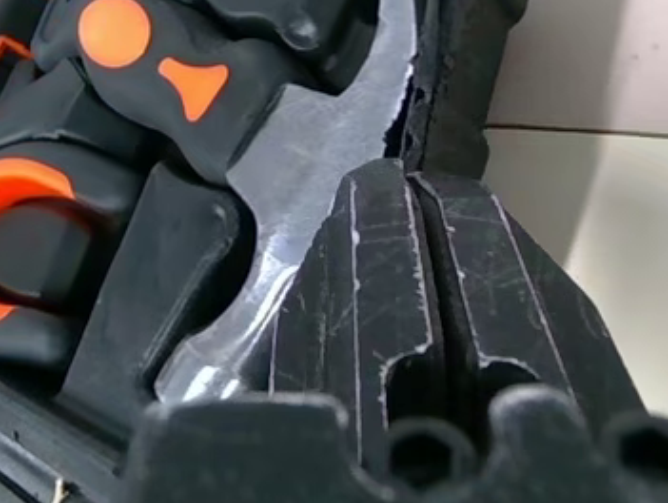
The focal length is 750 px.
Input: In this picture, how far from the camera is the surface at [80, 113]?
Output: Approx. 18.9 cm.
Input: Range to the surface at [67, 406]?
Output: Approx. 15.9 cm.
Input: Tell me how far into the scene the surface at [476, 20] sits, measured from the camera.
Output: Approx. 12.7 cm.
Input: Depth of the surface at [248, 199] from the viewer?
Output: Approx. 14.7 cm.
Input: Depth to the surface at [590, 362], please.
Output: Approx. 6.3 cm.
